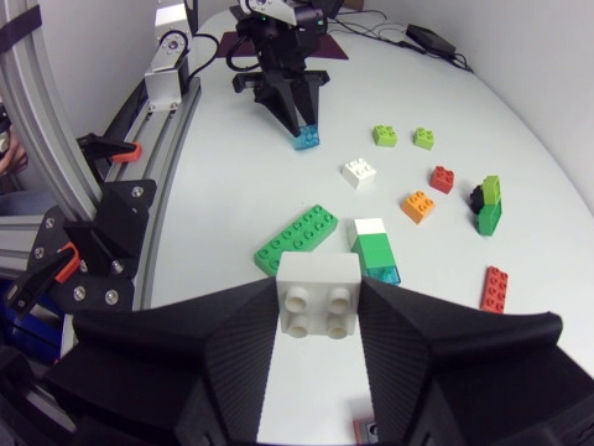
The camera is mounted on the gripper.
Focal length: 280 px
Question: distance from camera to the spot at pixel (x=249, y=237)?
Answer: I'd estimate 12.0in.

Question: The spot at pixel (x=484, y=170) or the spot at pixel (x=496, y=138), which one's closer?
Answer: It looks like the spot at pixel (x=484, y=170) is nearer.

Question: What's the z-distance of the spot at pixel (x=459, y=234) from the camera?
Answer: That's 13.0in.

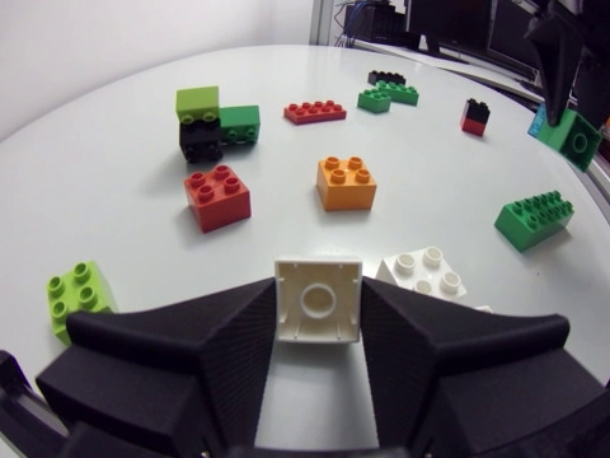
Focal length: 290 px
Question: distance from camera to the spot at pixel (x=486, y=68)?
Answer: I'd estimate 54.6in.

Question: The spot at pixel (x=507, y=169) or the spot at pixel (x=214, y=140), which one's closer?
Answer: It looks like the spot at pixel (x=214, y=140) is nearer.

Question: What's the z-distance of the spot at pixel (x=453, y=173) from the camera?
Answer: That's 9.1in.

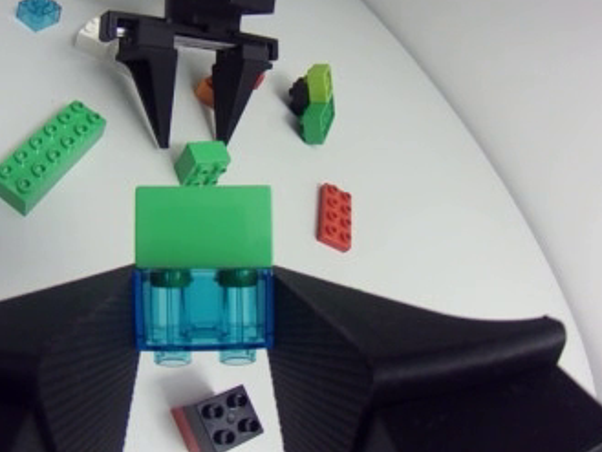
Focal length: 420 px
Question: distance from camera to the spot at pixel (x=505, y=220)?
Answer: I'd estimate 24.9in.

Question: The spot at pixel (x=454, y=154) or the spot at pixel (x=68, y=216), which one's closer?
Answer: It looks like the spot at pixel (x=68, y=216) is nearer.

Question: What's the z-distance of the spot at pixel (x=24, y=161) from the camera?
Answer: That's 8.6in.

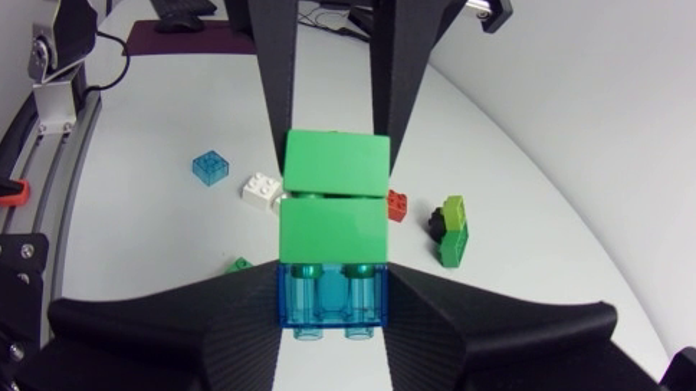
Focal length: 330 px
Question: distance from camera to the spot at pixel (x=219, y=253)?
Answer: I'd estimate 11.7in.

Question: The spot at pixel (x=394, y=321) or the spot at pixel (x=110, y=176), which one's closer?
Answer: It looks like the spot at pixel (x=394, y=321) is nearer.

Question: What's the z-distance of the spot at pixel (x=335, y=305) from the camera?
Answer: That's 3.7in.

